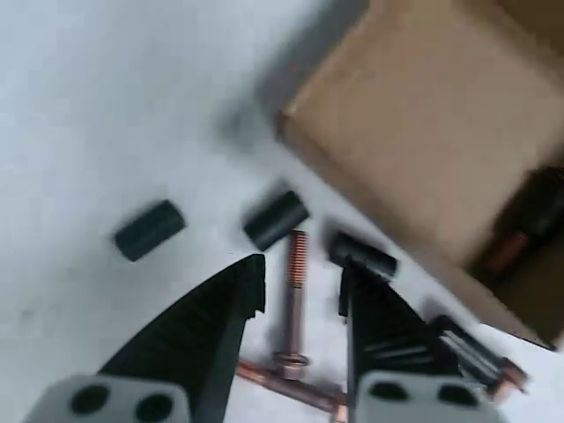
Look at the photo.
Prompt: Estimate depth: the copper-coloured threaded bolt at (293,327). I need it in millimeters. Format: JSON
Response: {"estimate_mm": 209}

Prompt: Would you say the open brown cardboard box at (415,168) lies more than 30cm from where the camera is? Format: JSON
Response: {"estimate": false}

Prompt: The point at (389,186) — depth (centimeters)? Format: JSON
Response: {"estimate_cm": 22.4}

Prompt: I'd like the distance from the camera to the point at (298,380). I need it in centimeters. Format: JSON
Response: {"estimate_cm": 21.0}

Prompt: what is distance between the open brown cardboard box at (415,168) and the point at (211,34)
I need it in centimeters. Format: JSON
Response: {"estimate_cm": 13.7}

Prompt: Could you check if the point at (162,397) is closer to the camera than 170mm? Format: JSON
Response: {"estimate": true}

